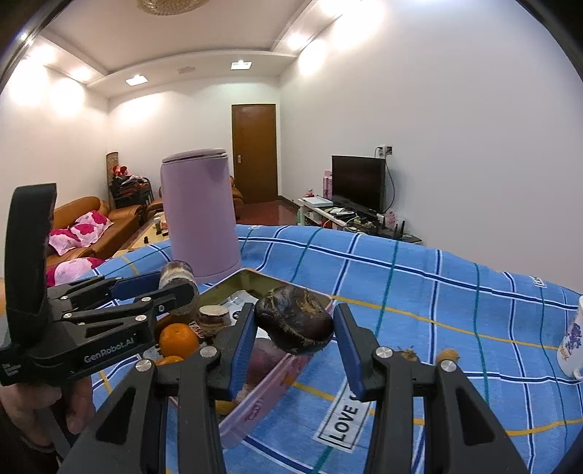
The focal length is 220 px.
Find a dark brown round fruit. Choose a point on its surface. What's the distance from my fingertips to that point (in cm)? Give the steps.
Where the fingertips would meet: pixel (296, 312), depth ≈ 12.9 cm
Dark brown round fruit: pixel (296, 321), depth ≈ 10.4 cm
Ahead = object depth - fingertip depth = 10.4 - 12.9 = -2.5 cm
Right of the fingertips ≈ 0.0 cm
Down from the fingertips ≈ -0.3 cm
Straight-line distance = sqrt(ahead^2 + right^2 + down^2) = sqrt((-2.5)^2 + 0.0^2 + (-0.3)^2) = 2.5 cm
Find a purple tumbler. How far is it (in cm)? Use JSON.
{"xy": [199, 211], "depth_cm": 33.2}
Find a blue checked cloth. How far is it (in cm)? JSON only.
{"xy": [418, 296], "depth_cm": 29.7}
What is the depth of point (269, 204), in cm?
431.5
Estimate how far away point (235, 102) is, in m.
3.499
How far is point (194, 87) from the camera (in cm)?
308.8
